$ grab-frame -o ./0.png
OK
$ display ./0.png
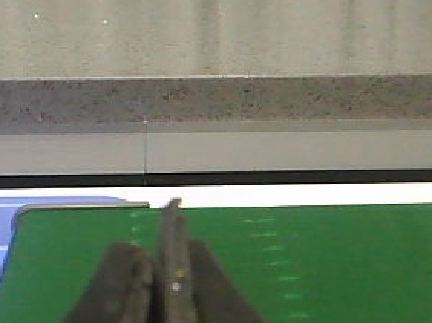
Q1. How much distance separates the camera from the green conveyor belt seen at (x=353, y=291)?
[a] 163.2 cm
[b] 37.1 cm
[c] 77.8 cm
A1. b

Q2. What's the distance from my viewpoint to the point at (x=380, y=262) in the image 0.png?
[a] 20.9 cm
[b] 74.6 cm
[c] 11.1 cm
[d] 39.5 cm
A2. d

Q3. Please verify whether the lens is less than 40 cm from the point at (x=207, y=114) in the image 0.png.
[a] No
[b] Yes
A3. a

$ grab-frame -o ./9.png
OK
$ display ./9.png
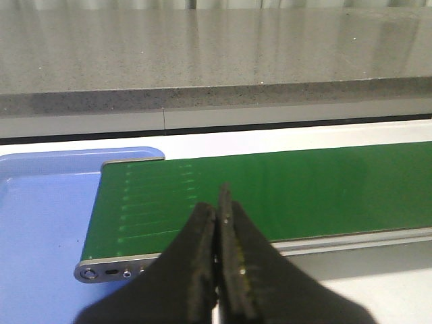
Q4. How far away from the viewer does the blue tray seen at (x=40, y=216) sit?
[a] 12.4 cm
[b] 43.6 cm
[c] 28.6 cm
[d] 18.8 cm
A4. b

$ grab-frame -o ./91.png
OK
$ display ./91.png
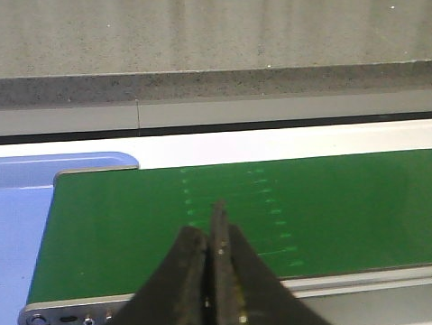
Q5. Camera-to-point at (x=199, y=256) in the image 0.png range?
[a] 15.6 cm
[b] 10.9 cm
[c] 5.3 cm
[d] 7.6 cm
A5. b

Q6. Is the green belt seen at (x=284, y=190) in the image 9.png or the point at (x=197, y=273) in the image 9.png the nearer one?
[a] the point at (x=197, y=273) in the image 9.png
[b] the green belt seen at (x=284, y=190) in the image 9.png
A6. a

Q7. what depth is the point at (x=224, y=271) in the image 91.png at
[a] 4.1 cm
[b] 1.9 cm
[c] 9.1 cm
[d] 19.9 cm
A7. c

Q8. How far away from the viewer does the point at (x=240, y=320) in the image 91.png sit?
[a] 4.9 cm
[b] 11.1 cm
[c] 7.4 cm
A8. c

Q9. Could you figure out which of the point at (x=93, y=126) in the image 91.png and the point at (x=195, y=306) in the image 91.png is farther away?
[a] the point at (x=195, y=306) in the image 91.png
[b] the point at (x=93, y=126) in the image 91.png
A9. b

